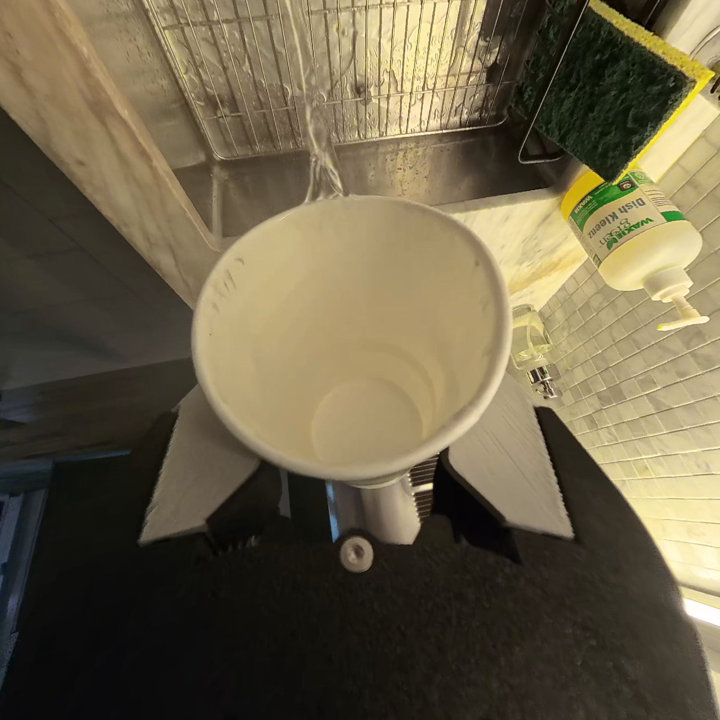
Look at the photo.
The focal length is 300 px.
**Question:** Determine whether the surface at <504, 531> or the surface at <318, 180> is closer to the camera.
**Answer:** the surface at <504, 531>

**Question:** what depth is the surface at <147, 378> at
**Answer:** 2386 millimetres

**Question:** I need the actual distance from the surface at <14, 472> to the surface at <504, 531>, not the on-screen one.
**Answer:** 6246 millimetres

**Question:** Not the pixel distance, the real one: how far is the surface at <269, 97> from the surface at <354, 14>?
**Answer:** 122 millimetres

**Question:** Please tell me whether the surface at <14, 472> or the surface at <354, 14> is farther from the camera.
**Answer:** the surface at <14, 472>

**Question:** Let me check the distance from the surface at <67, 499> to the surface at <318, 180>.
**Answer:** 5242 millimetres

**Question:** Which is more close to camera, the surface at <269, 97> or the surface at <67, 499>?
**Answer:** the surface at <269, 97>

